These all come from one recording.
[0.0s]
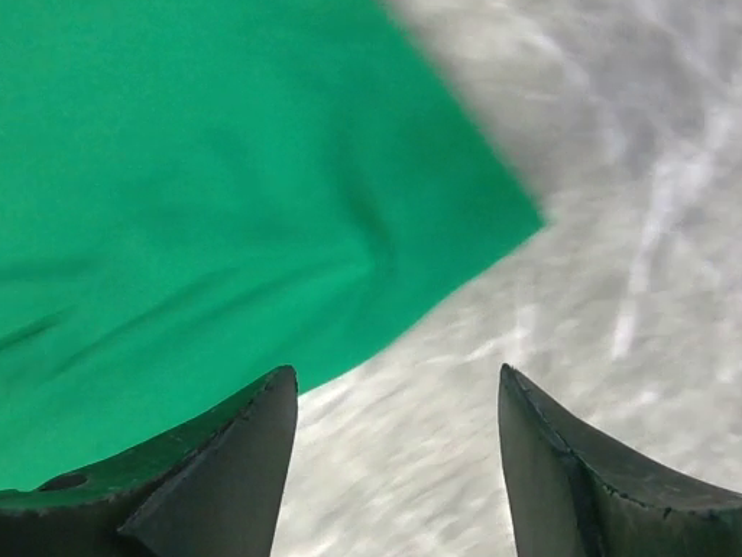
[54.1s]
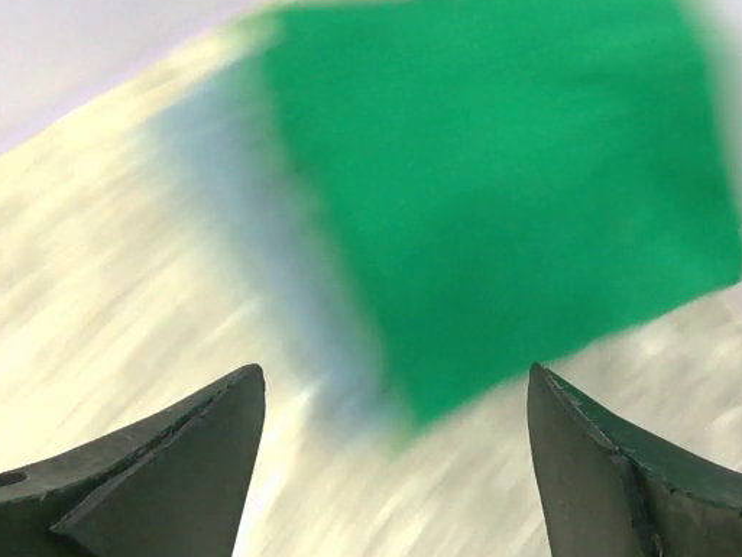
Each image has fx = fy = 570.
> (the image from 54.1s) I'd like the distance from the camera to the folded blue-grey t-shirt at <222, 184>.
30.3 cm
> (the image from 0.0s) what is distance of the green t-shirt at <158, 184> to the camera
20.1 cm
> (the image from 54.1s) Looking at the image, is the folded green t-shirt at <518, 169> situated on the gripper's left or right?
Right
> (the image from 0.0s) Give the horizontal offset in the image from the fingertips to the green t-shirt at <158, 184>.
Left 8.7 cm
